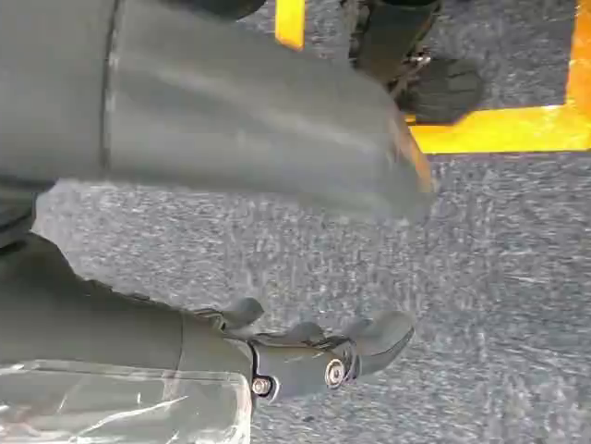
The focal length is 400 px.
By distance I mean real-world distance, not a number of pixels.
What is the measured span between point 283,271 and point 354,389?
0.814 ft

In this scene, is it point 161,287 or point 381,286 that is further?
point 161,287

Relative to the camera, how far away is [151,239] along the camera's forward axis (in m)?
0.936

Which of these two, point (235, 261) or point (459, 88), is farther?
point (235, 261)

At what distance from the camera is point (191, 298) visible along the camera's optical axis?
2.906 feet

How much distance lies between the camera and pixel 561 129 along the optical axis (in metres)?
0.544

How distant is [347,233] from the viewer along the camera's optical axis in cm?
70.4

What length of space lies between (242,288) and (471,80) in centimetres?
55.7

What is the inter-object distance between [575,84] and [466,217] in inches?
9.07

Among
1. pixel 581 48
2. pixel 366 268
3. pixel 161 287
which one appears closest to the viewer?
pixel 581 48

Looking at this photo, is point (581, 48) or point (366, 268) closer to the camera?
point (581, 48)

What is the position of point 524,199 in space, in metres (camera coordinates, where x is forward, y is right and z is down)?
(0.568, 0.332, -0.033)

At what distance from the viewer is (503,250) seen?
584 millimetres

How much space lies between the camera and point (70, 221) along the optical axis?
1.077 meters

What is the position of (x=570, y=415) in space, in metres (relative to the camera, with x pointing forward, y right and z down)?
(0.553, 0.392, 0.277)

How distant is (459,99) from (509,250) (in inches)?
9.29

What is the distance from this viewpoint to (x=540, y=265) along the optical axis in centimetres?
56.2

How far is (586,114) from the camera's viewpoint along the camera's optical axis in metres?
0.531

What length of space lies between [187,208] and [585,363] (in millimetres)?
761

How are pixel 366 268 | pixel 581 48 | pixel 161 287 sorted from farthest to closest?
pixel 161 287 > pixel 366 268 > pixel 581 48

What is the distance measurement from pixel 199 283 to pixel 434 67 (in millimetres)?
622

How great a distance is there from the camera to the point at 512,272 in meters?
0.579

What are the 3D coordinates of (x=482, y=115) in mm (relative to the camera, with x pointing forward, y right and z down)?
(591, 280, -160)
